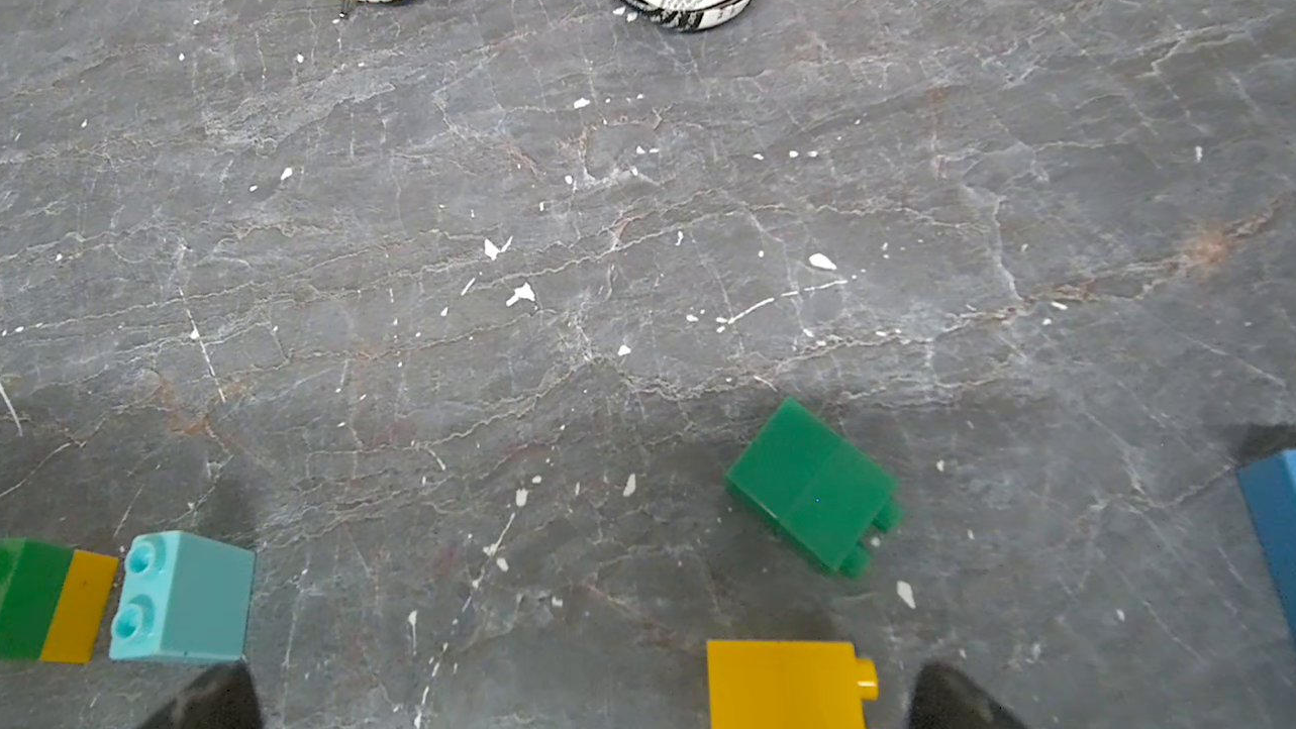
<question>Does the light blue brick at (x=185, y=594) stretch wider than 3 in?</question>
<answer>Nope</answer>
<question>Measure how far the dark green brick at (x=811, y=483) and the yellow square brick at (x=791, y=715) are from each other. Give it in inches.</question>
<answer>They're about 2.2 in apart.</answer>
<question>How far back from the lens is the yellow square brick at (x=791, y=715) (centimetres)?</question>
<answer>It's about 17.4 cm away.</answer>
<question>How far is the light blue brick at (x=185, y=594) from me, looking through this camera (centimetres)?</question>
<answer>Around 19.9 cm.</answer>
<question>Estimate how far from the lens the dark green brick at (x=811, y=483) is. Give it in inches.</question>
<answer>About 7.8 in.</answer>
